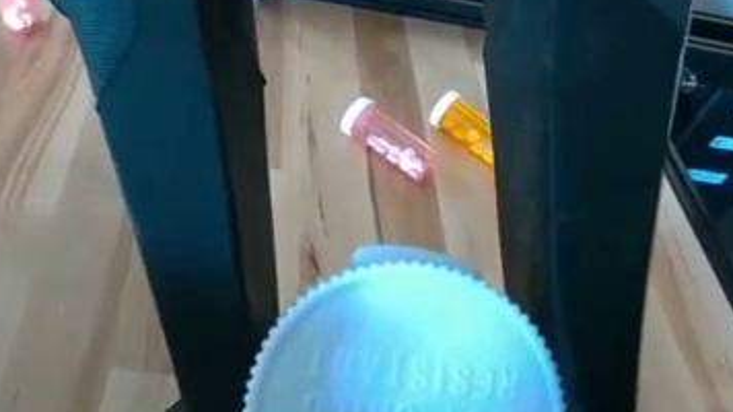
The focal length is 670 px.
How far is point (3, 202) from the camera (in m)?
0.347
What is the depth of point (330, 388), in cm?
6.2
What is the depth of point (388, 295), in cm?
6.3
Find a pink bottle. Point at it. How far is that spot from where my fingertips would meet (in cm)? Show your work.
Where the fingertips would meet: at (362, 365), depth ~ 11.0 cm
Pink bottle: at (371, 128), depth ~ 42.1 cm
Ahead = object depth - fingertip depth = 42.1 - 11.0 = 31.1 cm
Right of the fingertips ~ 3.5 cm
Down from the fingertips ~ -9.5 cm
Total distance = sqrt(ahead**2 + right**2 + down**2) = sqrt(31.1**2 + 3.5**2 + (-9.5)**2) = 32.7 cm
